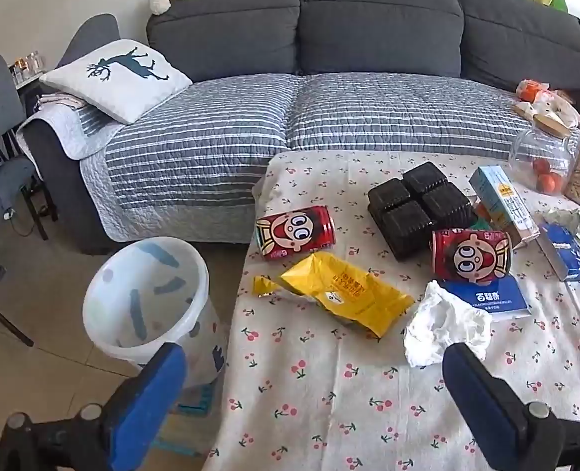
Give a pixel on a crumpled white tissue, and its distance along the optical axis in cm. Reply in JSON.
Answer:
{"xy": [446, 327], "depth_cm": 23.7}

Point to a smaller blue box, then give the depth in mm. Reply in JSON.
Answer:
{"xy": [565, 252], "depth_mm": 275}

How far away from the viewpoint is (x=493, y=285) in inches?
10.70

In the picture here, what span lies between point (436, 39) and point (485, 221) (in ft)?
2.762

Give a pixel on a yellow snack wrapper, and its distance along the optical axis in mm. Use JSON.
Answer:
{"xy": [347, 295], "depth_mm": 298}

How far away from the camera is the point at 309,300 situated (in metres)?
0.312

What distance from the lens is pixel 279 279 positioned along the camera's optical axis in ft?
1.117

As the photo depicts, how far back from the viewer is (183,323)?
31.8cm

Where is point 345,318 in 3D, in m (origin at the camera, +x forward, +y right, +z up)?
(0.282, 0.052, -0.078)

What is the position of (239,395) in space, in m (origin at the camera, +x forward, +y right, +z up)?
(0.240, -0.046, -0.139)

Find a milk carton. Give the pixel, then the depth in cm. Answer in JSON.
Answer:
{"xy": [503, 200], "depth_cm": 32.6}

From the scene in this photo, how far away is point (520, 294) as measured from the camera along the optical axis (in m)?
0.257

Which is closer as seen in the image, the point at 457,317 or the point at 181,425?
the point at 457,317

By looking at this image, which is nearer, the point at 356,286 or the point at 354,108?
the point at 356,286

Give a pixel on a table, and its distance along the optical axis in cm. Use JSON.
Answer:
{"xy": [377, 469], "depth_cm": 17.3}

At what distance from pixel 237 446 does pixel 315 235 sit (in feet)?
0.740

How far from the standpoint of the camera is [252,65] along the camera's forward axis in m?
0.930

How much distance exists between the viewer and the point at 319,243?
339mm

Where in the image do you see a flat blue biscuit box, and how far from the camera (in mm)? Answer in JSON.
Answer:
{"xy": [495, 300], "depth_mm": 258}

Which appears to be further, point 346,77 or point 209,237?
point 346,77

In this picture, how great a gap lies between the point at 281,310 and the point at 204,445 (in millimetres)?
259

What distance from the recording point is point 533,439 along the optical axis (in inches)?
1.68

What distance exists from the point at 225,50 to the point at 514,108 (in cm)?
90.0
